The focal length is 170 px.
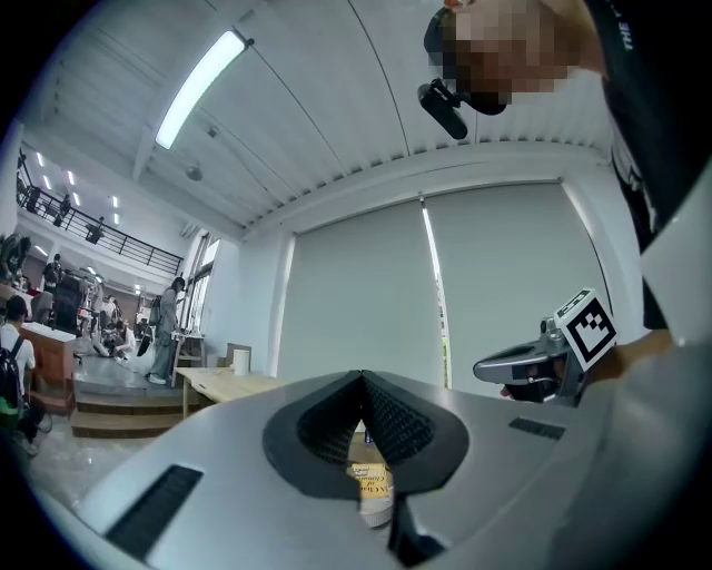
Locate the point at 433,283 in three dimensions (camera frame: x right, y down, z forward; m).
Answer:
(0.625, -0.036, 1.384)

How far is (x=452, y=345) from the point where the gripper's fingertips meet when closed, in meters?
1.34

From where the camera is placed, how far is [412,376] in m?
1.26

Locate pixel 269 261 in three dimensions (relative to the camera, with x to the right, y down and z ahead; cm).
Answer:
(-119.6, -34.9, 205.3)

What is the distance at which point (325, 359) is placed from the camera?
1589 mm

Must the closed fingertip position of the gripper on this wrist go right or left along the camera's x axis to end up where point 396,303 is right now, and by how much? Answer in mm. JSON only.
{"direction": "right", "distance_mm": 310}

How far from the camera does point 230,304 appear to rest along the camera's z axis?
224.6 centimetres

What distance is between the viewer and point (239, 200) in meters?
1.92

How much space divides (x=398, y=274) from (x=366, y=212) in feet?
2.88

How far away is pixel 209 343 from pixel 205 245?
4183 mm

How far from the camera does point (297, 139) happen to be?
1266mm

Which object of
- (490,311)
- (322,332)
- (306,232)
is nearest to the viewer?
(490,311)

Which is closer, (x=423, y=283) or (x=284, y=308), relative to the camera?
(x=423, y=283)

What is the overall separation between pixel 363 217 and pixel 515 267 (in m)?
1.61

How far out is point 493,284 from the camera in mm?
1165

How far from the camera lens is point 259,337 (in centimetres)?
177.0

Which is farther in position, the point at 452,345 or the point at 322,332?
the point at 322,332

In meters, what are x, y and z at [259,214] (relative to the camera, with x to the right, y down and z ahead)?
(-1.551, -1.129, 2.254)

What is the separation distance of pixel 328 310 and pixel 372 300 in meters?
0.48

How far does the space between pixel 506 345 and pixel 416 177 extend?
176.9cm

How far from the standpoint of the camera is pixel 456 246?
1.37 meters

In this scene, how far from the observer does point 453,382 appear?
1.10 meters

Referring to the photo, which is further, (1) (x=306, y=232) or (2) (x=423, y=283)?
(1) (x=306, y=232)

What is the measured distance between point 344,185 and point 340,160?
0.27 m

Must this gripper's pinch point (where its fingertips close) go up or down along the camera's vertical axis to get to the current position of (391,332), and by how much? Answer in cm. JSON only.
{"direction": "down", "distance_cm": 33.5}

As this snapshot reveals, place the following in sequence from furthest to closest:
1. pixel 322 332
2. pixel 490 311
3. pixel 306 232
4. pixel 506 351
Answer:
pixel 306 232 > pixel 322 332 > pixel 490 311 > pixel 506 351

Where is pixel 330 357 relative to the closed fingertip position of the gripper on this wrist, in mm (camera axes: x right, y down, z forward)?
(-298, 639, 1460)
